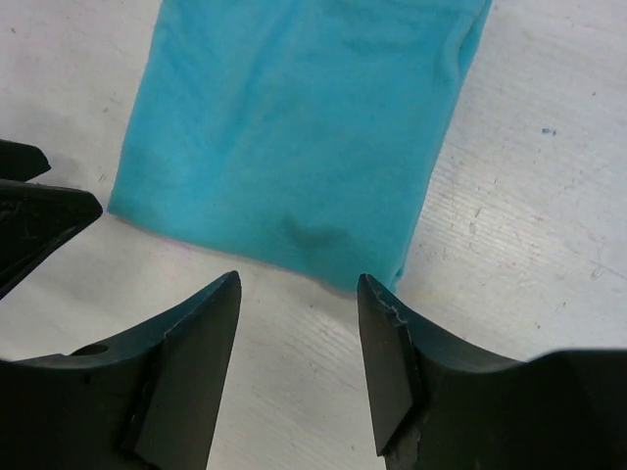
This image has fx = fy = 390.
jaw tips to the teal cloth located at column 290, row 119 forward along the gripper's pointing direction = 4.3 inches.
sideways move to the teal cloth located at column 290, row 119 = Left 0.3 inches.
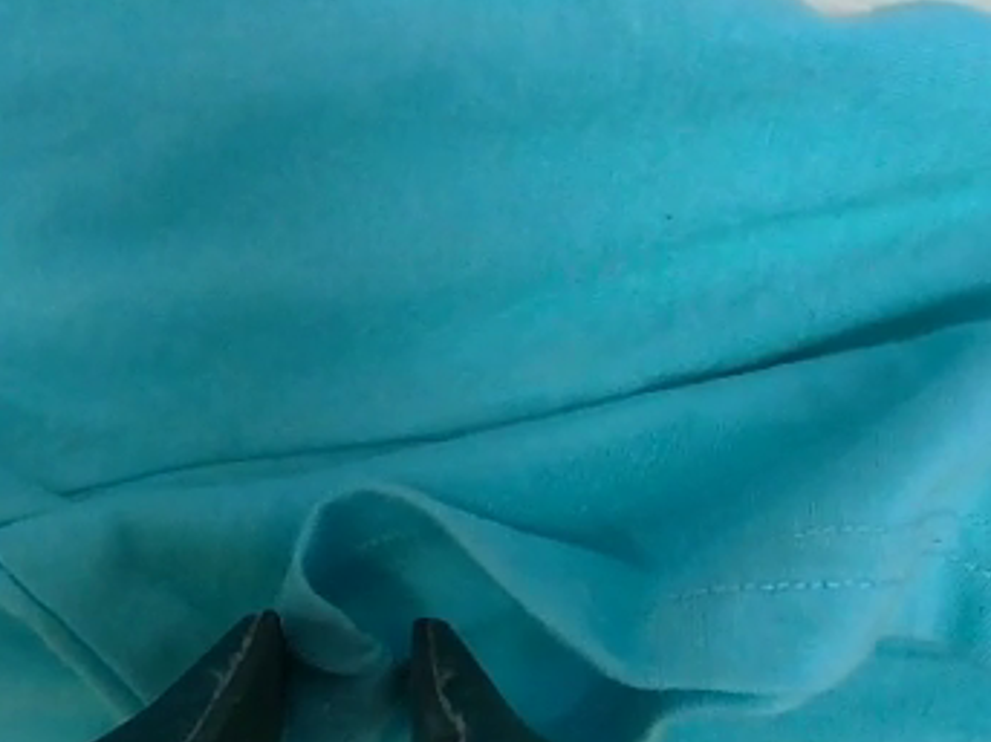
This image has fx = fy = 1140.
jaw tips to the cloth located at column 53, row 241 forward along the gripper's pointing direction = 1.6 inches.
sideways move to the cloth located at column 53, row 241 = Left 1.5 inches.
